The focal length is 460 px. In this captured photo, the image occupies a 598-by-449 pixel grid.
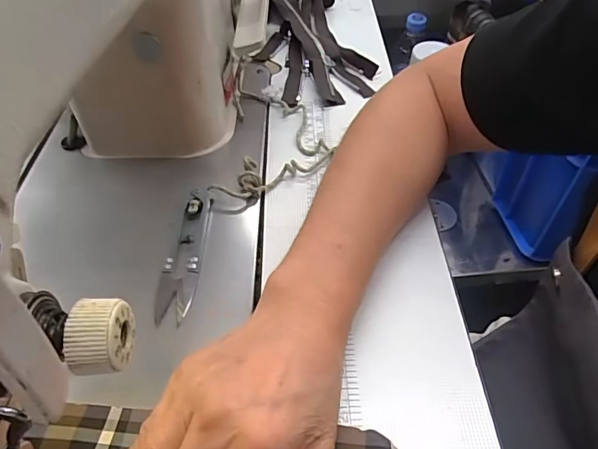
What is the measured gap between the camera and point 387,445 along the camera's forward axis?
0.218m

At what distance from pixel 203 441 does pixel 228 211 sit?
0.174 m

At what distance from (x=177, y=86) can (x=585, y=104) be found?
0.856ft

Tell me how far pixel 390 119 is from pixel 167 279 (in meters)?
0.172

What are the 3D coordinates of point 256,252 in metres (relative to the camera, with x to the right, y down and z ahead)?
(-0.028, 0.019, 0.304)

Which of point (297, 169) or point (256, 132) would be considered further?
point (256, 132)

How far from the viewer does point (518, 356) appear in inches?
11.54

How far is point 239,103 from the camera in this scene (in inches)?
16.21

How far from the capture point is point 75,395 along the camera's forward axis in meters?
0.236

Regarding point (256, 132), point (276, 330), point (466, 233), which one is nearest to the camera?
point (276, 330)

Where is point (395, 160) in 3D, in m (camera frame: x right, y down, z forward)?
(0.060, -0.040, 0.289)

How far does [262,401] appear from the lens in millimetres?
184

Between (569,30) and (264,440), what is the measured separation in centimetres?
25.0

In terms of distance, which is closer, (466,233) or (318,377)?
(318,377)

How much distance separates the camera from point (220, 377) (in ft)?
0.636

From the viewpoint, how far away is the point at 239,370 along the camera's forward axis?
198 millimetres

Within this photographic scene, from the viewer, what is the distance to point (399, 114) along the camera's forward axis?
0.297 meters

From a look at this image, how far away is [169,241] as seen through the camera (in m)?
0.302

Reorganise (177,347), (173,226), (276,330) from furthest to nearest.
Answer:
(173,226) > (177,347) > (276,330)

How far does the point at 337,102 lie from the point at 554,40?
198 millimetres

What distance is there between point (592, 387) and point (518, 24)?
203 mm

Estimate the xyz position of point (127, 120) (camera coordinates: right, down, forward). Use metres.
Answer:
(-0.130, -0.078, 0.350)

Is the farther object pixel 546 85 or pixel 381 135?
pixel 381 135
